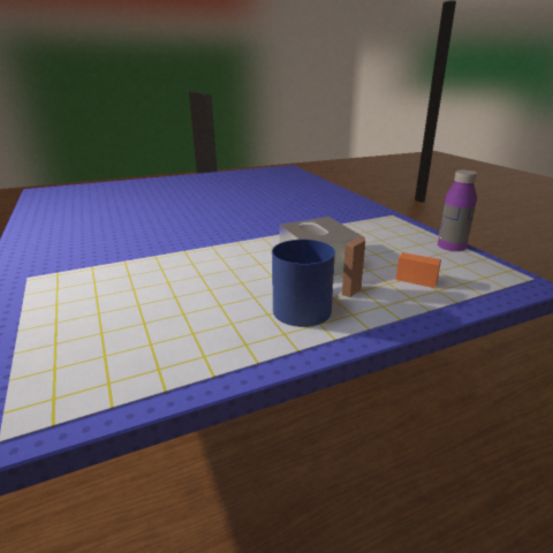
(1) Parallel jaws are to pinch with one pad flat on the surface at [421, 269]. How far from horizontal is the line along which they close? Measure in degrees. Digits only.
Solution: 0
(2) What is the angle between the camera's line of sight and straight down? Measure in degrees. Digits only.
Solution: 63
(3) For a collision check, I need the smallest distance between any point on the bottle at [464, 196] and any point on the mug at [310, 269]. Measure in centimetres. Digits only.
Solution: 25
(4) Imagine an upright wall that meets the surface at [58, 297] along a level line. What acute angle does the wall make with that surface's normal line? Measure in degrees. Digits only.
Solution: 0
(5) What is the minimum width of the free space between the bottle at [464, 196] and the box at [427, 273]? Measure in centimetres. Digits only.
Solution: 12
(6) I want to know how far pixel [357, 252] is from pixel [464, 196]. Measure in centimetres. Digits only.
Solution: 24
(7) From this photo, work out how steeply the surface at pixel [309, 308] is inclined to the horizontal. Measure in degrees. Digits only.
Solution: 90
